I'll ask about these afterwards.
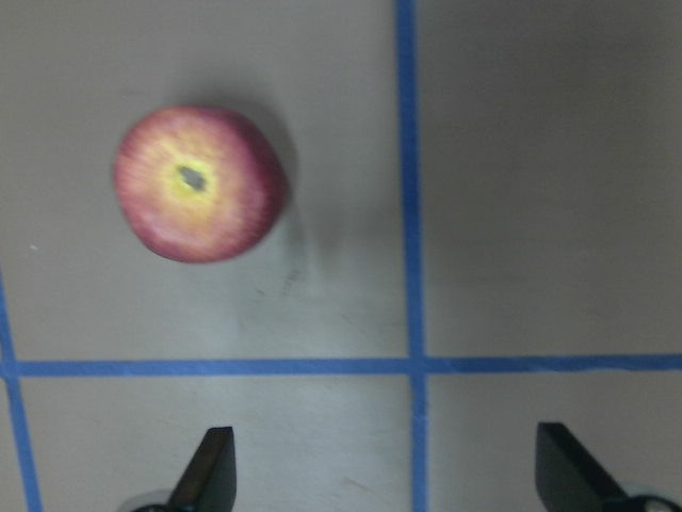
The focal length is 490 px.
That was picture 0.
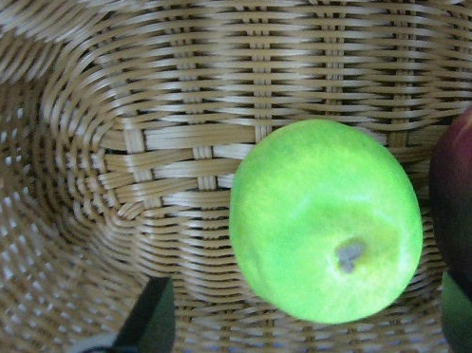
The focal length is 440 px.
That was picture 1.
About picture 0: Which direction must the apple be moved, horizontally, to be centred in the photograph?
right
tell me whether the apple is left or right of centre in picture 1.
right
